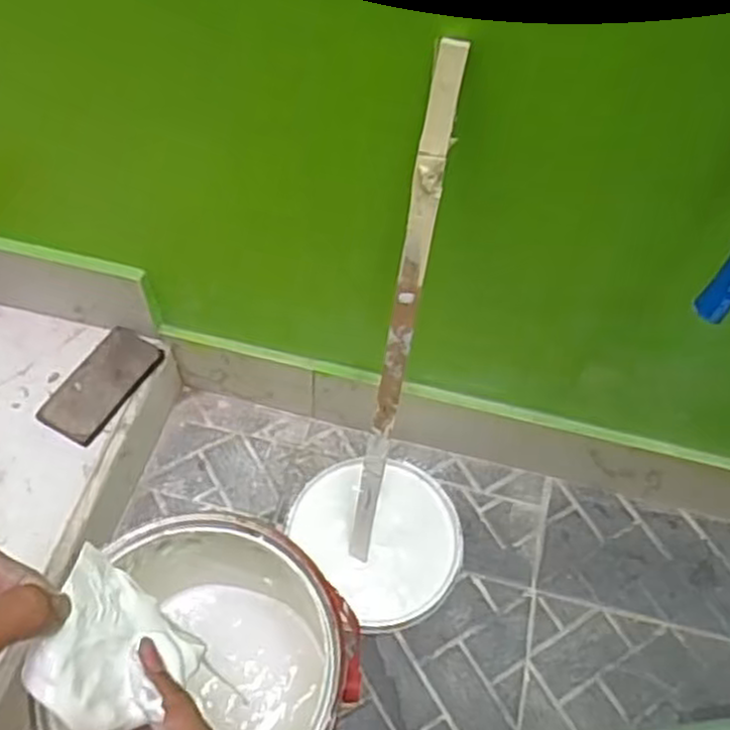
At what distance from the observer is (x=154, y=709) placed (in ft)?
1.121

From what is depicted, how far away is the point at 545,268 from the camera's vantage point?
561 mm

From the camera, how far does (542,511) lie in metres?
0.743

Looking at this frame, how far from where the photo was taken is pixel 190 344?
0.729 metres

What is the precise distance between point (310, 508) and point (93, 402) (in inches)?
8.75

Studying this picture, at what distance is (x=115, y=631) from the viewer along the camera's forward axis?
355 mm

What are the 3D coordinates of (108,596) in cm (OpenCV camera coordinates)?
(-12.2, 11.0, 36.0)

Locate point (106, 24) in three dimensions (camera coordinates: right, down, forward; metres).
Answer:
(-0.230, -0.303, 0.676)

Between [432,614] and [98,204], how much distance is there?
1.643ft

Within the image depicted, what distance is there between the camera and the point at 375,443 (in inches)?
23.37

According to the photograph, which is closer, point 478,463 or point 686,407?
point 686,407

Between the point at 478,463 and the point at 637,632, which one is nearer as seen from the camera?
the point at 637,632

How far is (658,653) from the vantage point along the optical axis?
67.9 cm

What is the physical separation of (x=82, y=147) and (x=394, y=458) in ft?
1.402

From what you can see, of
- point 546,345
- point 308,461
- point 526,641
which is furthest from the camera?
point 308,461

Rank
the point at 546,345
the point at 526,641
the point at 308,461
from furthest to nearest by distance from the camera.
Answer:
1. the point at 308,461
2. the point at 526,641
3. the point at 546,345

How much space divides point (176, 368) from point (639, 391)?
1.419 feet

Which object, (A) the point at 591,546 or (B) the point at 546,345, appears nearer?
(B) the point at 546,345

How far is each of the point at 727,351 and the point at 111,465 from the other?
20.06 inches

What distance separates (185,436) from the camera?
76.1cm

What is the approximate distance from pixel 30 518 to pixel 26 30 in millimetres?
427

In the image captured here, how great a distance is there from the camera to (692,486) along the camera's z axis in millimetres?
724

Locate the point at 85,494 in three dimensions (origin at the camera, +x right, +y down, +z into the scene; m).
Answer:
(-0.238, 0.110, 0.645)
